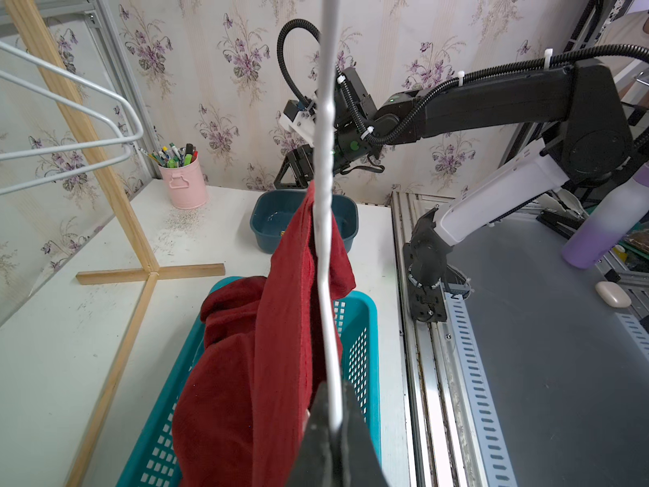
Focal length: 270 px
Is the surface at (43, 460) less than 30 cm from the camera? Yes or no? No.
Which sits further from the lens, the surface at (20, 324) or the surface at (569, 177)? The surface at (20, 324).
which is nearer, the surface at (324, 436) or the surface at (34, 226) The surface at (324, 436).
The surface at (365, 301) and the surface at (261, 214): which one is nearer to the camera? The surface at (365, 301).
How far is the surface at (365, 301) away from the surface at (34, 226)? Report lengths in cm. ~67.2 cm.
